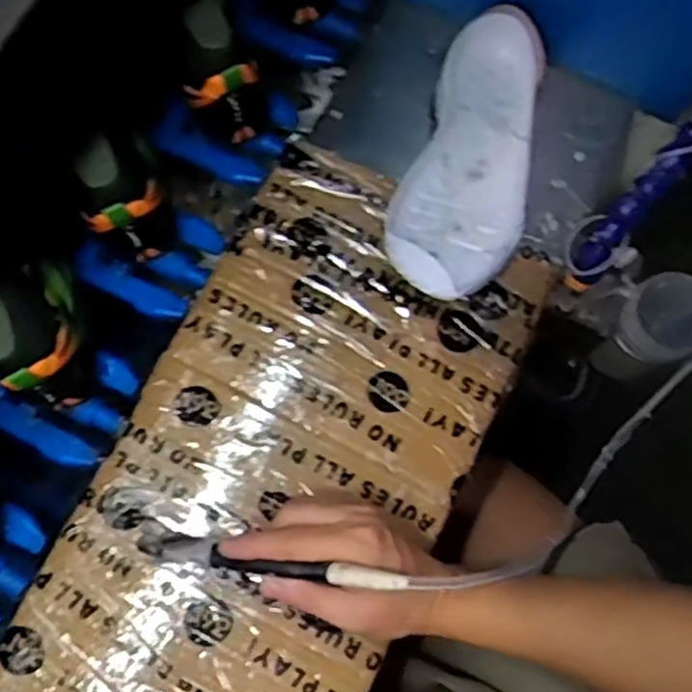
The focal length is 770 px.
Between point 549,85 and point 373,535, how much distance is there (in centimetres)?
41.9

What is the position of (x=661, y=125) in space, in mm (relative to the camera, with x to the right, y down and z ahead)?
(274, -191, 698)

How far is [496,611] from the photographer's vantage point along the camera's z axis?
0.488 meters

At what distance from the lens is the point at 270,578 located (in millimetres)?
483

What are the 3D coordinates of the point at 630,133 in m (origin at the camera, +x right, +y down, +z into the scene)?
(0.258, -0.193, 0.728)

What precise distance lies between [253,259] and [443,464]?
0.216 meters

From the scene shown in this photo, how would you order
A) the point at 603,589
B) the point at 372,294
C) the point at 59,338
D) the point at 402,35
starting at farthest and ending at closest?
the point at 402,35, the point at 372,294, the point at 59,338, the point at 603,589

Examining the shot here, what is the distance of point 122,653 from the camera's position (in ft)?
1.682

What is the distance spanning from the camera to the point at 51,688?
499 millimetres

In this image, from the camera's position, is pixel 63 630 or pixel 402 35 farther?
pixel 402 35

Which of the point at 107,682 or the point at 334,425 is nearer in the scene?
the point at 107,682

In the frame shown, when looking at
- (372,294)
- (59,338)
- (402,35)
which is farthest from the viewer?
(402,35)

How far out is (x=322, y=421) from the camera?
1.894ft

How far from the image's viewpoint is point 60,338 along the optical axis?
1.781ft

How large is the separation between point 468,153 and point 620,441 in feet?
0.880

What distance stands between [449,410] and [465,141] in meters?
0.217

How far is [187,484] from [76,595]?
0.107 meters

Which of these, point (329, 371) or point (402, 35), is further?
point (402, 35)

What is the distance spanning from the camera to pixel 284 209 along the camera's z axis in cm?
61.9

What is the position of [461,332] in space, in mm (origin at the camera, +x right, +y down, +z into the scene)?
(89, -10, 608)

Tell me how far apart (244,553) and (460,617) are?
14.4cm

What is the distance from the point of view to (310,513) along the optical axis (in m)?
0.497

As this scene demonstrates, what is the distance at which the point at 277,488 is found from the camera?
0.557m
